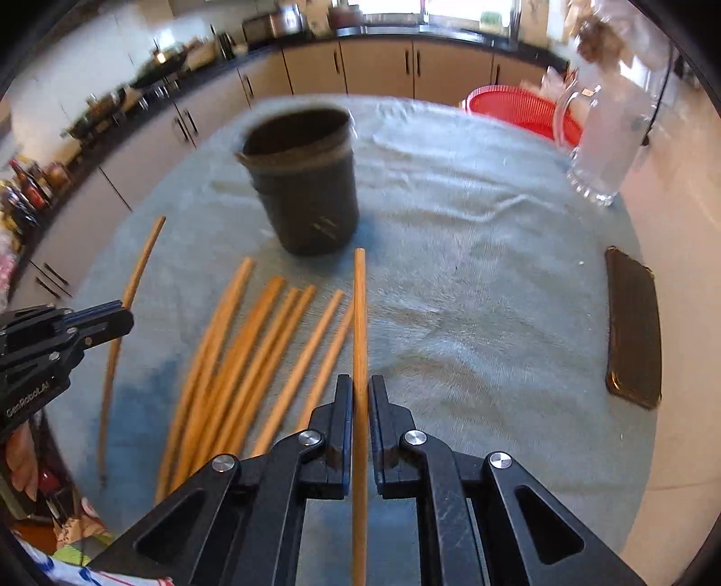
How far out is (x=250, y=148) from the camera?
16.2cm

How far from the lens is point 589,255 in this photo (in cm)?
19.8

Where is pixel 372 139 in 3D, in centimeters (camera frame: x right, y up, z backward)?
(2.2, 21.8, -30.4)

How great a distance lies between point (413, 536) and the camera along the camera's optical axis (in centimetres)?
12.0

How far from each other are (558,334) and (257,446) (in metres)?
0.228

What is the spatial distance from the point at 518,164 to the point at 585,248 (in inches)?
5.49

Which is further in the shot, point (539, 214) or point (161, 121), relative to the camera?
point (161, 121)

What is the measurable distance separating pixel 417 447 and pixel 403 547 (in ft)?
0.354

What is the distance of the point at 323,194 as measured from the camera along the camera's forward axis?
17.3 cm

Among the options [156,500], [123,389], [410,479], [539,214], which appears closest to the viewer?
[410,479]

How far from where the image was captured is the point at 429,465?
2.60 inches

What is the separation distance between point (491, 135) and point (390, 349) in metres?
0.352

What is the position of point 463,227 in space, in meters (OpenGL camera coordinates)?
(0.095, 0.073, -0.222)

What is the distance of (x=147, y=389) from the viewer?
7.01 inches

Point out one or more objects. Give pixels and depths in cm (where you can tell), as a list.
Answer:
- red basket [518, 108]: 53.2 cm
- blue-grey towel [473, 253]: 20.9 cm
- holder [302, 180]: 15.5 cm
- glass pitcher [604, 135]

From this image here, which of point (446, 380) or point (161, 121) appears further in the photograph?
point (161, 121)

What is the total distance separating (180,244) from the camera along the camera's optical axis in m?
0.252

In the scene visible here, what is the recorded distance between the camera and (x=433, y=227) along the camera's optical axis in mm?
225
